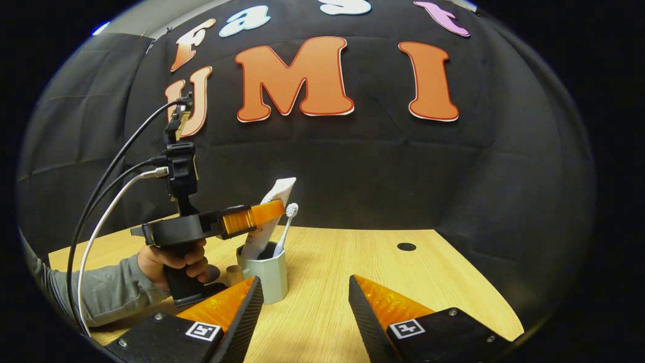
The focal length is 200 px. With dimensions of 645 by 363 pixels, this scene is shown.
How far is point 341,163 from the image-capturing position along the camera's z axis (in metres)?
0.532

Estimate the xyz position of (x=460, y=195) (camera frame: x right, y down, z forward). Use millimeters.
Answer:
(411, 36, 477)

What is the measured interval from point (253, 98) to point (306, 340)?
25.33 inches

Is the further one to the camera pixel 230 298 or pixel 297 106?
pixel 297 106

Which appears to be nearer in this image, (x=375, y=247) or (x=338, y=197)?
(x=375, y=247)

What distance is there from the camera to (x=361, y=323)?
9.0cm

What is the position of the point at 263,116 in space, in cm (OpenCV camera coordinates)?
(-16.6, -21.8, 53.2)

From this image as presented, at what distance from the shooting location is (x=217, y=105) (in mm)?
546

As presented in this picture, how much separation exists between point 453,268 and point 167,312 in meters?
0.535

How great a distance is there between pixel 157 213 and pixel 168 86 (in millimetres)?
644

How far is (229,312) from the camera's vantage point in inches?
3.07

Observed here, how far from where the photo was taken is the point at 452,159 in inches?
17.98

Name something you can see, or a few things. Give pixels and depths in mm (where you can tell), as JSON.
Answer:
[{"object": "cup", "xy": [267, 278], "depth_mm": 237}, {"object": "wooden desktop", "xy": [374, 263], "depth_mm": 368}, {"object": "toothbrush", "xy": [286, 227]}]

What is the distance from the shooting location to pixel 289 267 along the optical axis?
363mm

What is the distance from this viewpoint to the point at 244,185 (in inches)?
24.24

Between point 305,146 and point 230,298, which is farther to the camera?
point 305,146

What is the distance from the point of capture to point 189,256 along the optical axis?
0.168m

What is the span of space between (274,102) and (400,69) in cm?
36.6
